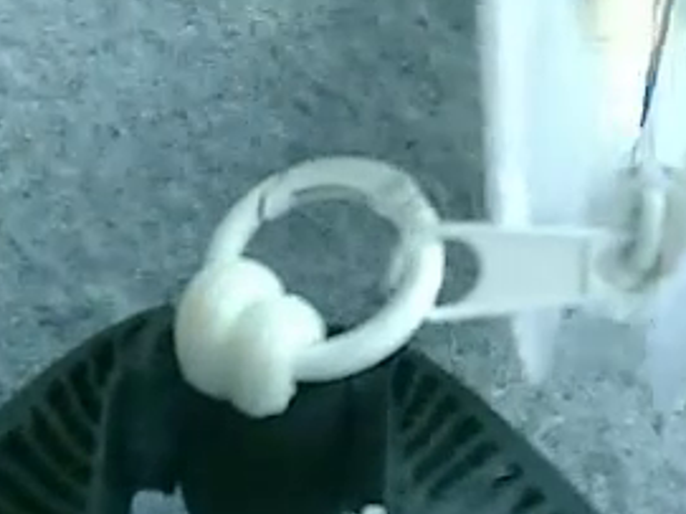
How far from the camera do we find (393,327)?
11.8 cm

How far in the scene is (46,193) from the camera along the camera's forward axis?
240mm

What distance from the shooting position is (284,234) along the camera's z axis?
0.246 metres

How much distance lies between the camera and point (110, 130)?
251 mm

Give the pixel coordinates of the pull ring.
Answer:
[327, 251]

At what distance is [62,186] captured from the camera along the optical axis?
242 mm

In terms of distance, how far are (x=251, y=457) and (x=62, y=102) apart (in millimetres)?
158

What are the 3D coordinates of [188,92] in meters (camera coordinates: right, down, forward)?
(-0.036, -0.038, 0.260)

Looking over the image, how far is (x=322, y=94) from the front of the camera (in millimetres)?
267

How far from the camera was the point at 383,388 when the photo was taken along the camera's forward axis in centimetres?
11.7

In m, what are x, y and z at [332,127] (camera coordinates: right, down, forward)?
(-0.002, -0.030, 0.263)

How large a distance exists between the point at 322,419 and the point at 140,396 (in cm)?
1.8

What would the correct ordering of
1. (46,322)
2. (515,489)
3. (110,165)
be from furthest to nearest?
(110,165) → (46,322) → (515,489)

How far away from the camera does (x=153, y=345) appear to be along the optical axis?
0.118m

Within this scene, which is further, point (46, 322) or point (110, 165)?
point (110, 165)

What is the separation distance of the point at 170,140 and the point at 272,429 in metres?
0.149

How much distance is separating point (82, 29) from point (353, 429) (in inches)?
6.88
